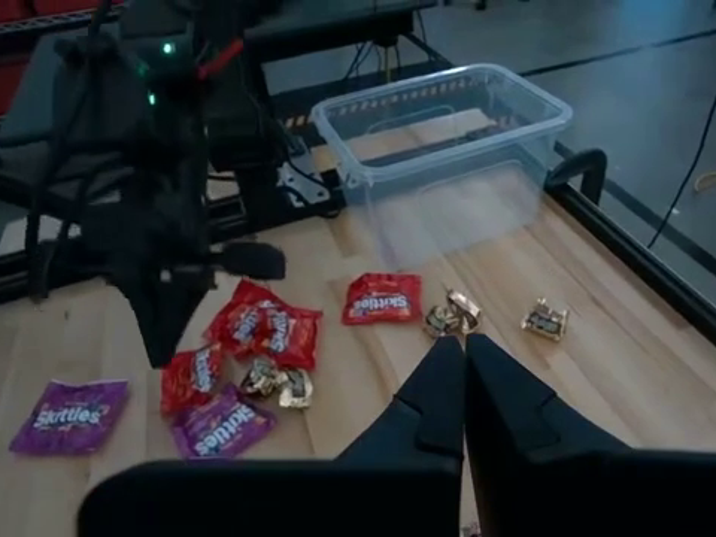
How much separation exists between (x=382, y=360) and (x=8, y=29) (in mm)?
2463

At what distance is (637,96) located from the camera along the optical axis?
263.5 centimetres

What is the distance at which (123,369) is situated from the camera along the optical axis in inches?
20.22

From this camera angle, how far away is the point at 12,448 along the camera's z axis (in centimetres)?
45.6

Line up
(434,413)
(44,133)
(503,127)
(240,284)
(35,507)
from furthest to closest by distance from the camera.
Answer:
(44,133)
(503,127)
(240,284)
(35,507)
(434,413)

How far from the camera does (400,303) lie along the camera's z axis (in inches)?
20.44

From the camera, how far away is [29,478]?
1.438 ft

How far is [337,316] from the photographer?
1.734 feet

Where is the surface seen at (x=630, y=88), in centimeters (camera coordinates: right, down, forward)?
(160.1, -105.9, 270.6)

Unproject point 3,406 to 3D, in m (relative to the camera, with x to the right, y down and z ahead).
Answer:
(-0.343, 0.134, 0.499)

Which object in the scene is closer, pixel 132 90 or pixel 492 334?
pixel 132 90

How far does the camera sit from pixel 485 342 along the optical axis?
0.320ft

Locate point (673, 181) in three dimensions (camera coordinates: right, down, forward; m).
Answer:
(1.403, -0.389, 2.027)

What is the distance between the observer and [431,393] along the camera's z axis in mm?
74

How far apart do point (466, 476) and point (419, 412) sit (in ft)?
1.137

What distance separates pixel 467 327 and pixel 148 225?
30.1 cm

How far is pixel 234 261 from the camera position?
379 mm

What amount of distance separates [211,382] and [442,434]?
44.0 centimetres

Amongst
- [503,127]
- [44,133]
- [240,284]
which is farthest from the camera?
[44,133]

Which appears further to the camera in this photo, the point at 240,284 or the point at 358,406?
the point at 240,284

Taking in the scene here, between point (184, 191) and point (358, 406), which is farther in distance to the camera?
point (358, 406)

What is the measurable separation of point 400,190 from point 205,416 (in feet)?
0.917

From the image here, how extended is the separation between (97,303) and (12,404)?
13.5 cm
